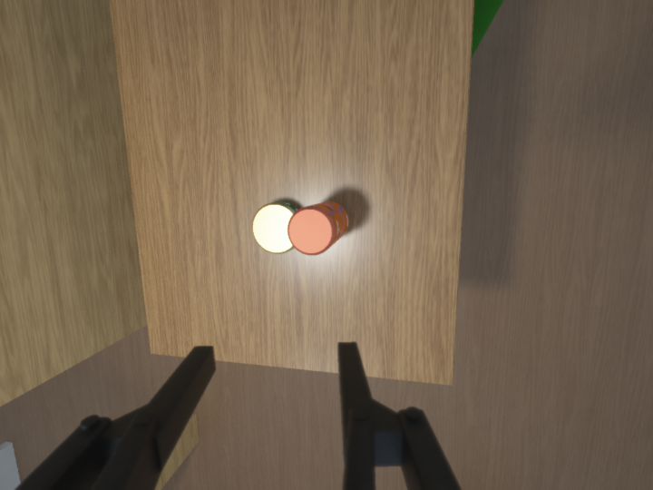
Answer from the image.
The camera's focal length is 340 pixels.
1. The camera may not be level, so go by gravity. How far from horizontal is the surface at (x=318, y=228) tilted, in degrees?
0°
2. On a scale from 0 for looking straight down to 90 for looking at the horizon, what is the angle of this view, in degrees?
16°
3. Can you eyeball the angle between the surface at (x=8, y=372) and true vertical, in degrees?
0°
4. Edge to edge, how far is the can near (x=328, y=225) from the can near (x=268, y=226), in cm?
0.7 cm
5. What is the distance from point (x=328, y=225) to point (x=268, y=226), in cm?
14.7 cm
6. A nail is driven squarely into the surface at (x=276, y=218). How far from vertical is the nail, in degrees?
0°
